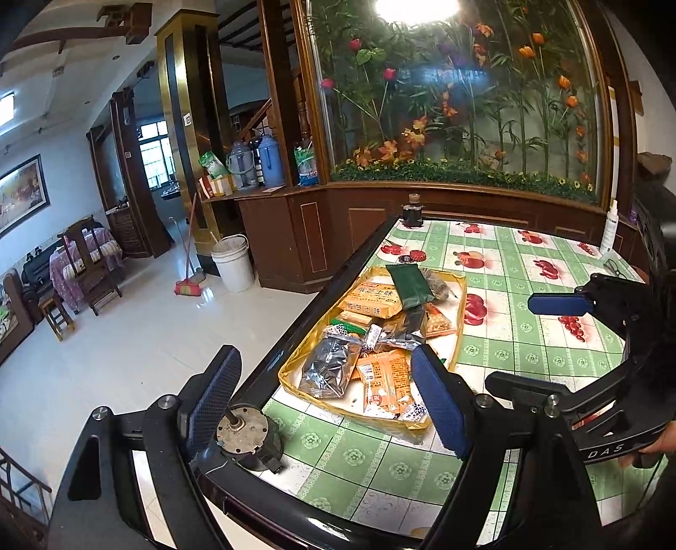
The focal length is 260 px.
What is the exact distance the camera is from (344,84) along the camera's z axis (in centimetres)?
122.3

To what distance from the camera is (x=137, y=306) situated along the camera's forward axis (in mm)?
2065

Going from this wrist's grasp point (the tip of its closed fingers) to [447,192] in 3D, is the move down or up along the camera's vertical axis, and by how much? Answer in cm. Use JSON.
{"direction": "up", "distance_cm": 49.3}

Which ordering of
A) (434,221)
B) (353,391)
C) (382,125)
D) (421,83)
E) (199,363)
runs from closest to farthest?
(353,391)
(434,221)
(421,83)
(382,125)
(199,363)

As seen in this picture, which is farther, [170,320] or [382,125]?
[170,320]

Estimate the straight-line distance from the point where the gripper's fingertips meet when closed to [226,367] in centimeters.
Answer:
5.3

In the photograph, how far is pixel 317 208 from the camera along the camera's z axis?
5.282ft

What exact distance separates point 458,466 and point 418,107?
4.926 ft

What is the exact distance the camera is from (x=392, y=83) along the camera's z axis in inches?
43.59

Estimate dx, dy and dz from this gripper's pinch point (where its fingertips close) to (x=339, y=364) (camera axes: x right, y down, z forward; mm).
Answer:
(17, 66, 163)

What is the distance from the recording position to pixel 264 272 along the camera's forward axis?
6.388ft

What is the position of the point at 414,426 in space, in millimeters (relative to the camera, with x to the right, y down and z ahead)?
(83, 139, 205)

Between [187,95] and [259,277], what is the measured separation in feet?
5.368

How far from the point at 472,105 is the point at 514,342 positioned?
1320 millimetres

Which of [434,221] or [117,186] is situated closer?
[434,221]

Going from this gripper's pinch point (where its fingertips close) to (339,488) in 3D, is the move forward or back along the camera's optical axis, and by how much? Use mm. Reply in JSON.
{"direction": "forward", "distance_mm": 65}

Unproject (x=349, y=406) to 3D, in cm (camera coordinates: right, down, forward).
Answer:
(2.8, 15.2, 28.1)

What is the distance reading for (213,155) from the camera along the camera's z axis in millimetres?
1730

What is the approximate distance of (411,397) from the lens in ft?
0.886

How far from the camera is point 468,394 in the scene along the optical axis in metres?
0.075

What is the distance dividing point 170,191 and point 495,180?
4.641m

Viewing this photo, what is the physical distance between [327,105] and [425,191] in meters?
0.788

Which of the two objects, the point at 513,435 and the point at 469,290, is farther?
the point at 469,290

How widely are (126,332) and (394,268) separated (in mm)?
2275

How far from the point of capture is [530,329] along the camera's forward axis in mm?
320

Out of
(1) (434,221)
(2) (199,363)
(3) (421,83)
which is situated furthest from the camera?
(2) (199,363)

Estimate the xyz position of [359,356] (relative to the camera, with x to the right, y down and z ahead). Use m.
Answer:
(0.044, 0.101, 0.321)
